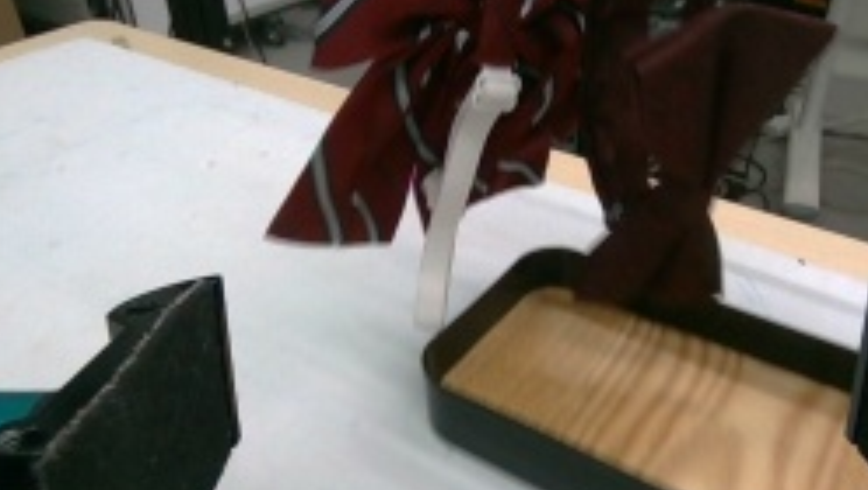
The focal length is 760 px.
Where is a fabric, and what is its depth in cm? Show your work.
Location: (432, 12)
Endpoints: (320, 33), (577, 90)
Size in pixels = sqrt((577 - 320)^2 + (90 - 33)^2) = 263 px
True size: about 8.6 cm
Depth = focal length * true size / size in pixels = 760 * 8.6 / 263 = 24.9 cm
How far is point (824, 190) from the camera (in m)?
1.69
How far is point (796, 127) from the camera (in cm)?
178.6
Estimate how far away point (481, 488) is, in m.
0.26
